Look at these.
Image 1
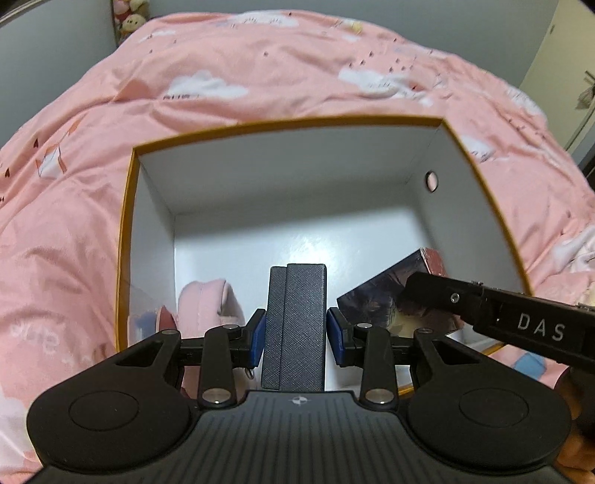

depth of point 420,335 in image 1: 9 cm.
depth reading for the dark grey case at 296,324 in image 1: 13 cm.
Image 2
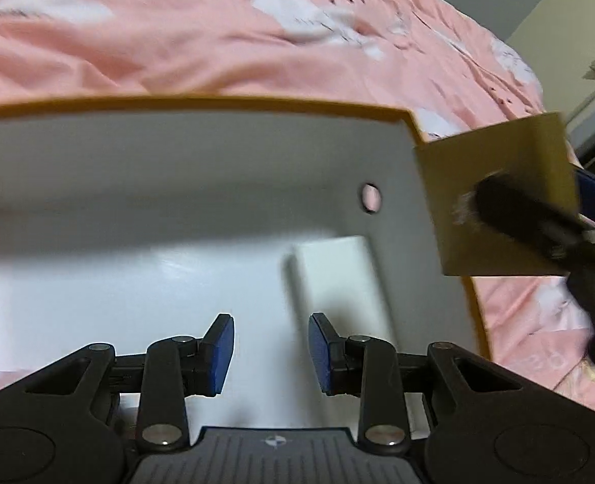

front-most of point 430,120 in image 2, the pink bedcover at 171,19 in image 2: The pink bedcover at 171,19 in image 2.
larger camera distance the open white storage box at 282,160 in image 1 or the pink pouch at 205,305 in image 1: The open white storage box.
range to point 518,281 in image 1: 17 cm.
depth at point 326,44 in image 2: 46 cm.
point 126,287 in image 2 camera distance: 24 cm.
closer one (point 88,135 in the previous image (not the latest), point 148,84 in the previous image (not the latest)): Point 88,135 in the previous image (not the latest).
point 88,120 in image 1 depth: 30 cm.
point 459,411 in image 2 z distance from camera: 6 cm.
